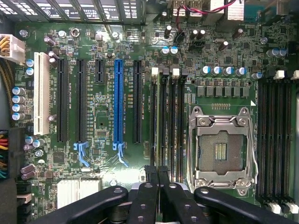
Measure how far the empty processor socket at pixel (x=219, y=149) and the spot at pixel (x=294, y=100) are from each other. Report lengths in meters. -> 0.108 meters.
What's the distance to the spot at pixel (x=96, y=151) from the camera position? Report lengths in meters. -> 0.207 meters.
does the camera sit more than 0.51 meters from the green motherboard at pixel (x=103, y=122)
Yes or no? -> No.
